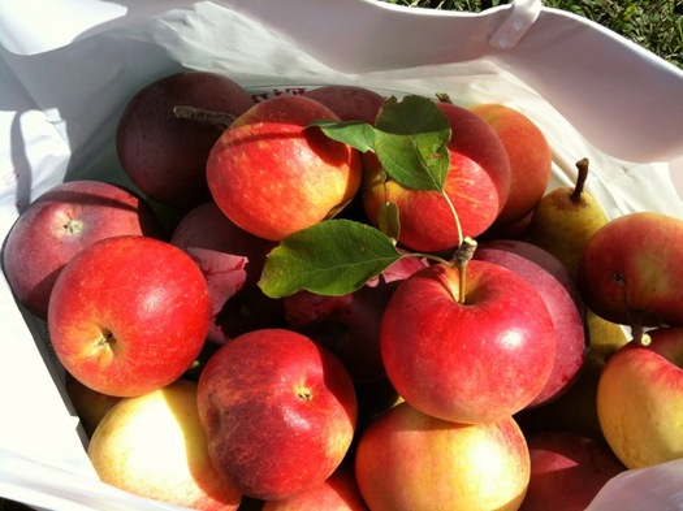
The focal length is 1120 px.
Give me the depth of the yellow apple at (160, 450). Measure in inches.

19.5 inches

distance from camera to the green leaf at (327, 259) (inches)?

18.5 inches

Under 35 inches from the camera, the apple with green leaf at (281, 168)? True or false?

true

